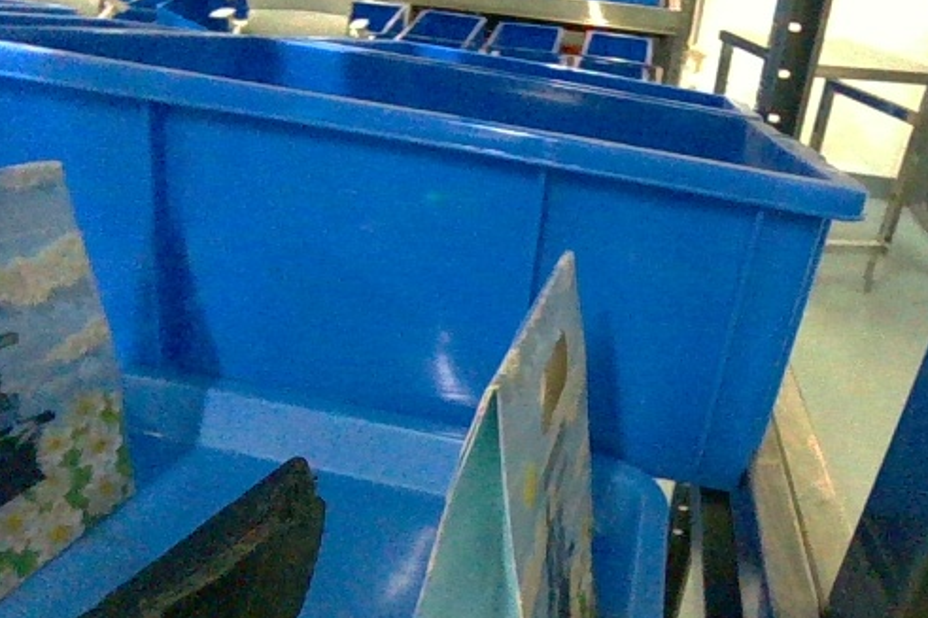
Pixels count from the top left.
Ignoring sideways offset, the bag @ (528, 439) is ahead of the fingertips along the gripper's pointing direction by 7.0cm.
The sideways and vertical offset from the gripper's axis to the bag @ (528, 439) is 2.0cm to the left and 5.0cm down.
